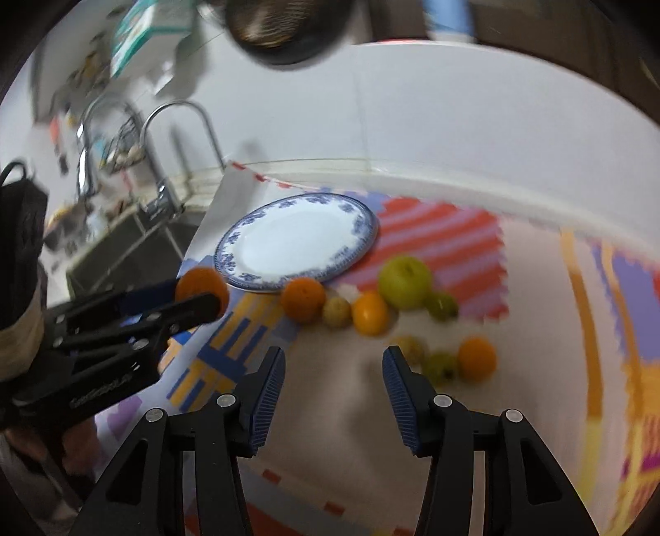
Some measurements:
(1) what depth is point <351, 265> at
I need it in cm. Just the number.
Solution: 26.5
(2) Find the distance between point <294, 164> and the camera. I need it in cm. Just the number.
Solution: 42.2
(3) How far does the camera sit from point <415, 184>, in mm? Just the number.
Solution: 340
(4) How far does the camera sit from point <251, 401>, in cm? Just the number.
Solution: 7.8
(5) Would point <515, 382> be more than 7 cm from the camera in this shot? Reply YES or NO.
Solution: YES
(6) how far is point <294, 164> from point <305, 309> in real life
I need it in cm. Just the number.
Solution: 31.7
